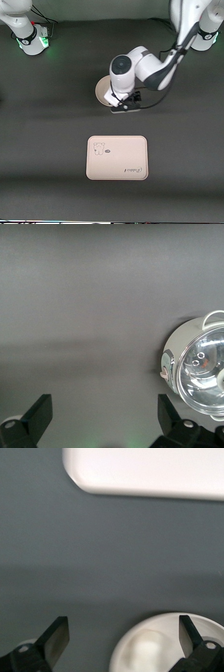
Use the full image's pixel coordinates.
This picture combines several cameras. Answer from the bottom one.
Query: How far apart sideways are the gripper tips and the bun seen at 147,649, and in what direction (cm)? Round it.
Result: From here, 3 centimetres right.
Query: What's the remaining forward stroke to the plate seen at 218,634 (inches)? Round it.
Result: The plate seen at 218,634 is 4 inches ahead.
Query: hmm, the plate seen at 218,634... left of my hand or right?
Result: For the plate seen at 218,634, it's right.
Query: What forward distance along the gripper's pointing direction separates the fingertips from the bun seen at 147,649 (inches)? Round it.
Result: Close to 5 inches.
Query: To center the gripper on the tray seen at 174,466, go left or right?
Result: That's right.
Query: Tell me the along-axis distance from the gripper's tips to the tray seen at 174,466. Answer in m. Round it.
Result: Approx. 0.11 metres.
